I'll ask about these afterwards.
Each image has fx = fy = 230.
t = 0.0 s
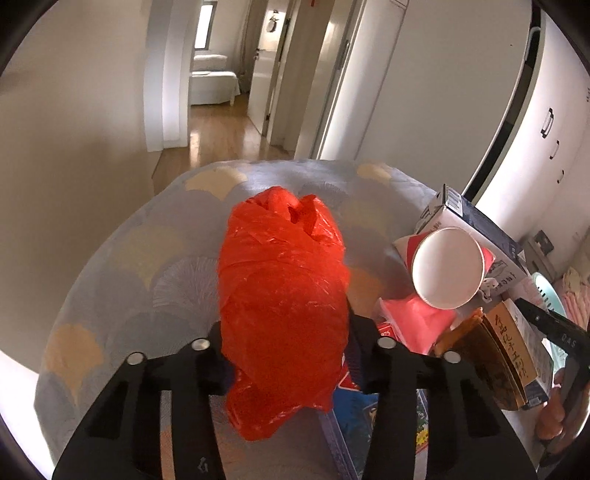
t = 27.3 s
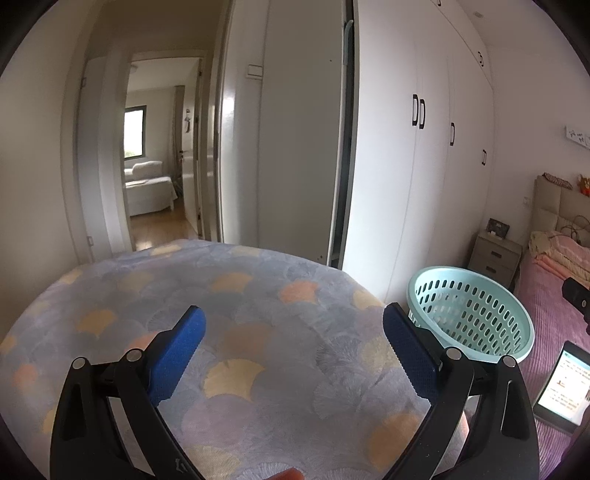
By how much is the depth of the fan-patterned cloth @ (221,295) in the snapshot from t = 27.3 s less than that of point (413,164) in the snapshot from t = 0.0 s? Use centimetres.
42.0

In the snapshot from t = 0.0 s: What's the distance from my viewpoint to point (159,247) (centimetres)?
15.4

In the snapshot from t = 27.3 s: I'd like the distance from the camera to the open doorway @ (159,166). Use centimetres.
355.5

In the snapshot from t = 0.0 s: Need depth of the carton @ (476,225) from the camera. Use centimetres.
16.3

